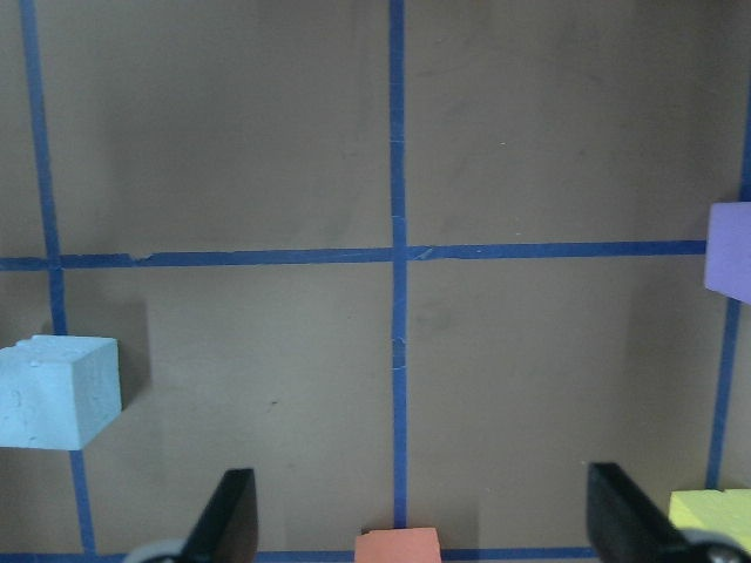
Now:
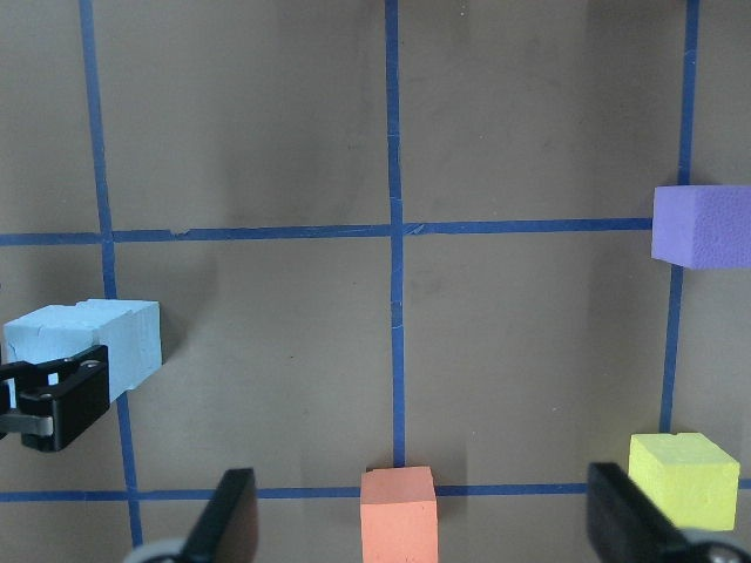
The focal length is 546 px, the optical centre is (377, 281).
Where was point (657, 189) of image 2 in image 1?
[714, 206]
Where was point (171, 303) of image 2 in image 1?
[132, 340]
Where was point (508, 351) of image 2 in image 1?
[531, 397]
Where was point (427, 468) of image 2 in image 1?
[433, 530]
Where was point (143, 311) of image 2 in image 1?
[99, 350]
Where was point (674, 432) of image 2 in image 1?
[722, 488]
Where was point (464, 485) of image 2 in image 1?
[475, 548]
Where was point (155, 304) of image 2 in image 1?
[113, 341]
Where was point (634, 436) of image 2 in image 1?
[675, 494]
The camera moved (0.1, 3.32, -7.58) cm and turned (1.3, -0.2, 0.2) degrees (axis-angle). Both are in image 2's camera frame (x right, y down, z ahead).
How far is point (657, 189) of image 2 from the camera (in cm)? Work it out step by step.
Same point in image 1: (714, 206)
Lens distortion: small
Corrected for the turn = (714, 206) rotated by (-1.3, 0.2, -0.2) degrees = (715, 217)
Shift in x = 715 − 657 = 58 px
Pixels from centre = 715 − 377 = 338 px
Depth = (focal length × move right − pixels from centre × move ahead) / shift = (546 × 0.1 − 338 × (-7.58)) / 58 = (54.6 − (-2562.04)) / 58 = 2616.64 / 58 = 45.1 cm
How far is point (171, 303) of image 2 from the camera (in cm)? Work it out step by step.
Same point in image 1: (132, 340)
Lens distortion: small
Corrected for the turn = (132, 340) rotated by (-1.3, 0.2, -0.2) degrees = (134, 353)
Shift in y = 353 − 303 = 50 px
Pixels from centre = 353 − 281 = 72 px
Depth = (focal length × move down − pixels from centre × move ahead) / shift = (546 × 3.32 − 72 × (-7.58)) / 50 = (1812.72 − (-545.76)) / 50 = 2358.48 / 50 = 47.2 cm
